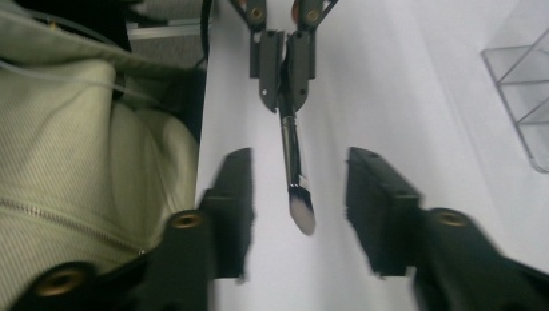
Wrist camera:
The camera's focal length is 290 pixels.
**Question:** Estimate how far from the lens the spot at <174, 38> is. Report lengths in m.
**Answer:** approx. 1.225 meters

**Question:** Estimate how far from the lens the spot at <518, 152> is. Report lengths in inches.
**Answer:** approx. 8.9 inches

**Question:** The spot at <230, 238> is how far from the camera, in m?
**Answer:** approx. 0.077 meters

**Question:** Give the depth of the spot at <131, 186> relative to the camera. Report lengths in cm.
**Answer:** approx. 26.4 centimeters

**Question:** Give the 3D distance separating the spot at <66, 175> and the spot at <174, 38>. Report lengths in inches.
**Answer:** approx. 46.2 inches

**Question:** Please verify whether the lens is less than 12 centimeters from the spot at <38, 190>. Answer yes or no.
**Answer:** no

